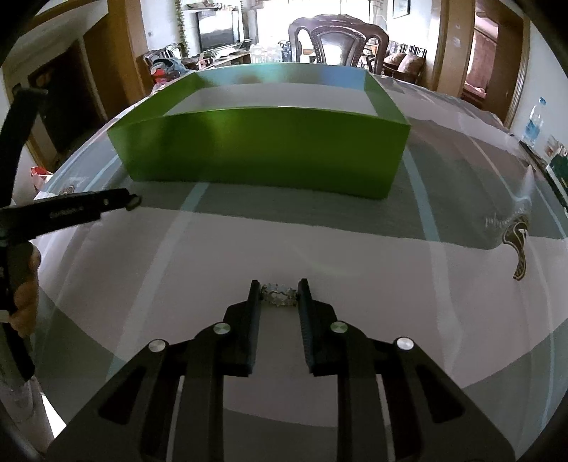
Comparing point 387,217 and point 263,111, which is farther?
point 387,217

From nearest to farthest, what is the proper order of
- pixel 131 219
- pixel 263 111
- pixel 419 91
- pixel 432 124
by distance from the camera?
pixel 263 111, pixel 131 219, pixel 432 124, pixel 419 91

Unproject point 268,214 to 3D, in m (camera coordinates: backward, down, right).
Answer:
(-0.170, -0.013, -0.009)

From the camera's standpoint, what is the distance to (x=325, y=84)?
267 mm

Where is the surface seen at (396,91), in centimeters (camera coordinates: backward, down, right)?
(-39.9, -34.2, 28.2)

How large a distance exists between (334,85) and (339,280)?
282 millimetres

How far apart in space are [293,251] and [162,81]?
3249 millimetres

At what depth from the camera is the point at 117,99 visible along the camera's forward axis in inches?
92.78

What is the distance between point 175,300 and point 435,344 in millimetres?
172

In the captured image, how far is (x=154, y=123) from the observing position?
0.145m

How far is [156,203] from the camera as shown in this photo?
18.6 cm

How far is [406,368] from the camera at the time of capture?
52 millimetres

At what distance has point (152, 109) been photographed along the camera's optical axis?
0.702 ft

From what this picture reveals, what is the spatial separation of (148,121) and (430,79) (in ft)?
8.002

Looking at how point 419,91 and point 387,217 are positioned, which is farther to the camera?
point 419,91

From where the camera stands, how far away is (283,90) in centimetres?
27.6

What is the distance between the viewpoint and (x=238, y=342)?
2.85 inches

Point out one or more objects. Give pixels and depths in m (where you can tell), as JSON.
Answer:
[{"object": "striped tablecloth", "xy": [355, 249], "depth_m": 0.148}, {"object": "open green cardboard box", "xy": [263, 153], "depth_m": 0.159}, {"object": "small silver sparkly bracelet", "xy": [279, 294]}]
